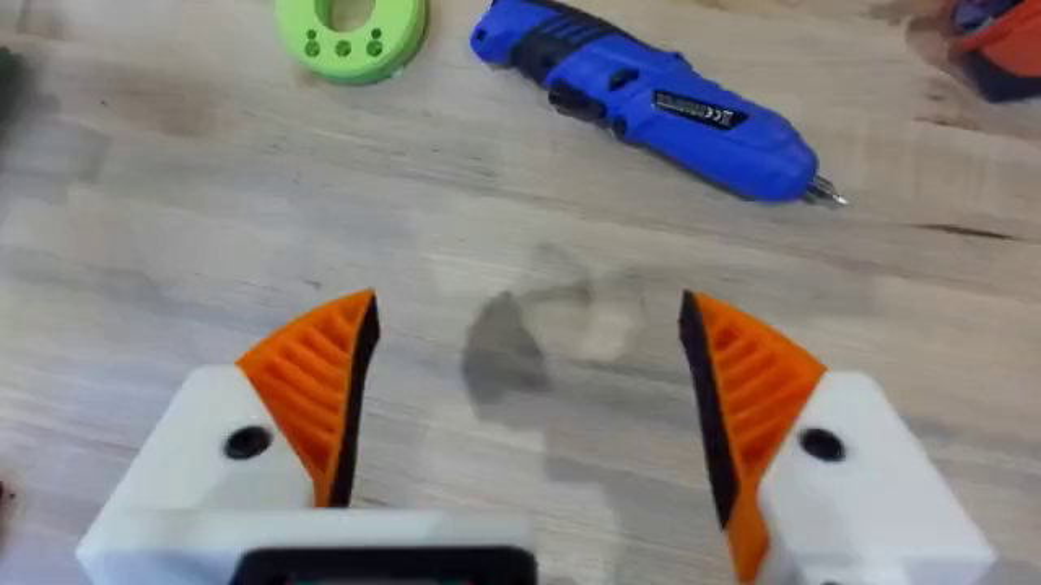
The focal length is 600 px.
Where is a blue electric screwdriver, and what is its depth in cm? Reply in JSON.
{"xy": [627, 86], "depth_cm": 32.0}
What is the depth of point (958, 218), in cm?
34.2
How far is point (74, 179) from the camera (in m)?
0.39
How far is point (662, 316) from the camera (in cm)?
35.6
